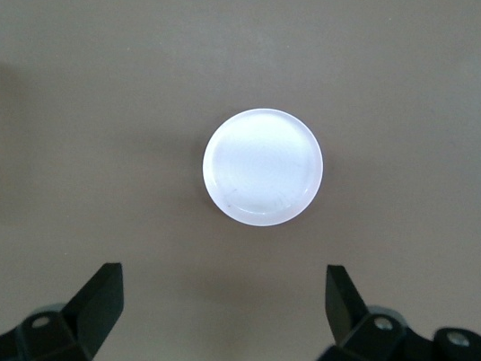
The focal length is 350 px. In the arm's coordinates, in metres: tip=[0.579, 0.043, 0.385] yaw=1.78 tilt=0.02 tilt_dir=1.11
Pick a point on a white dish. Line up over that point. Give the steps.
White dish: pixel (263, 156)
Where the gripper would land: (238, 154)
Offset right in the image: about 0.039 m
Offset up in the image: about -0.004 m
Image right, in the arm's axes = (cos(yaw), sin(yaw)) = (cos(1.78), sin(1.78)) = (-0.208, 0.978)
Image up, in the arm's axes = (-sin(yaw), cos(yaw)) = (-0.978, -0.208)
Move = offset right * image right + offset up * image up = 0.039 * (-0.208, 0.978) + (-0.004) * (-0.978, -0.208) = (-0.004, 0.039) m
Target = tip + move = (0.579, 0.043) + (-0.004, 0.039) = (0.575, 0.082) m
Length of the move = sqrt((-0.004)^2 + 0.039^2) = 0.039 m
Lined up to begin with (within 0.02 m)? 0.039 >= 0.02, so no
